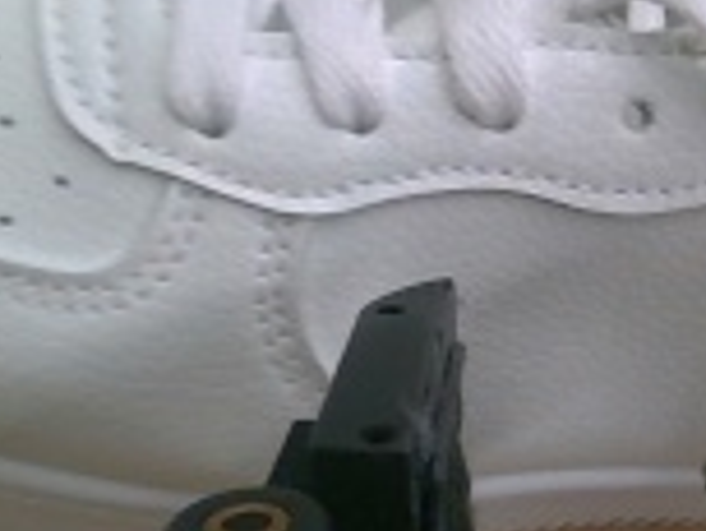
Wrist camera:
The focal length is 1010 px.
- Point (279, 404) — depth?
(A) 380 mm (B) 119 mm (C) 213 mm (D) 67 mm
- (B) 119 mm
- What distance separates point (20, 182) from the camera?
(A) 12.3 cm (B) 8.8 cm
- (A) 12.3 cm
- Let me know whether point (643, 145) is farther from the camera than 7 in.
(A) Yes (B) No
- (B) No
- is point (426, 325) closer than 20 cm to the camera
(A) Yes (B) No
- (A) Yes
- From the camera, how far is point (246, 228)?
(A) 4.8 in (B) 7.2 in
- (A) 4.8 in
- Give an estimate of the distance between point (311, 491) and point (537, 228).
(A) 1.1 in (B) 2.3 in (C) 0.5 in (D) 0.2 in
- (B) 2.3 in
